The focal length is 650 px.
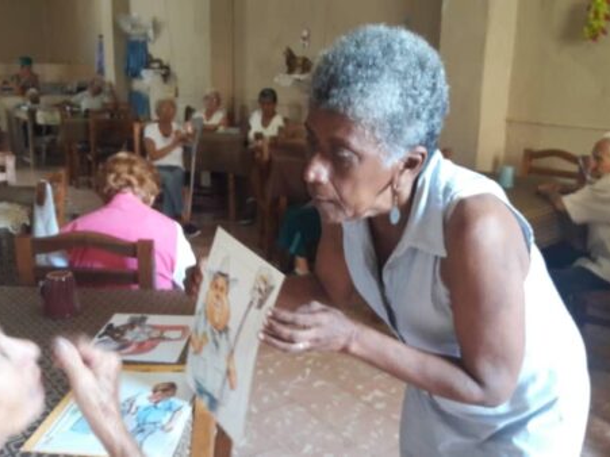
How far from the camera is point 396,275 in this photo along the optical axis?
40.6 inches

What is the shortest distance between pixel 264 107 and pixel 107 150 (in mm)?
1976

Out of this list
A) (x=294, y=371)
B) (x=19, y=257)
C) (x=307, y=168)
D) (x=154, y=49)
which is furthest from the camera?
(x=154, y=49)

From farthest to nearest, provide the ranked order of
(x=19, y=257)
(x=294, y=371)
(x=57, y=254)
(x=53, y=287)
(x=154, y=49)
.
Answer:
1. (x=154, y=49)
2. (x=294, y=371)
3. (x=57, y=254)
4. (x=19, y=257)
5. (x=53, y=287)

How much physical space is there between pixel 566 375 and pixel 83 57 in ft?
38.8

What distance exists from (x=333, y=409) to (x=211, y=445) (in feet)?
5.25

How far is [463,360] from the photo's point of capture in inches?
33.8

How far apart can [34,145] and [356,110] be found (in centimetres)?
866

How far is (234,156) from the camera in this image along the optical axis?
5.64 metres

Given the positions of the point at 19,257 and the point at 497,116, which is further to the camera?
the point at 497,116

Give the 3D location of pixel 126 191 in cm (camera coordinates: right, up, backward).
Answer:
(-67, 14, -244)

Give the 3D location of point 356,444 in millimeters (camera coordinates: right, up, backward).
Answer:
(190, -801, -2437)

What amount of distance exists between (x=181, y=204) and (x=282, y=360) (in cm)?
272

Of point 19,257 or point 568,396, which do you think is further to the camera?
point 19,257

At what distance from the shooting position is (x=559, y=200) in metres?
3.22

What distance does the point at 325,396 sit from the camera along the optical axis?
2.79m

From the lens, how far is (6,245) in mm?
2609

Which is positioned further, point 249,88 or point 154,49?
point 154,49

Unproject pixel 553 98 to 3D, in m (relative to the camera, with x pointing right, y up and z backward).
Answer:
(1.60, 0.84, -4.26)

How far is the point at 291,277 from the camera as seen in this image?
1256mm

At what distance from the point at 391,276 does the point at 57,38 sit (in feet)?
41.0

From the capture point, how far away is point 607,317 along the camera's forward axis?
11.7 feet

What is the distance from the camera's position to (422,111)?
0.85 m
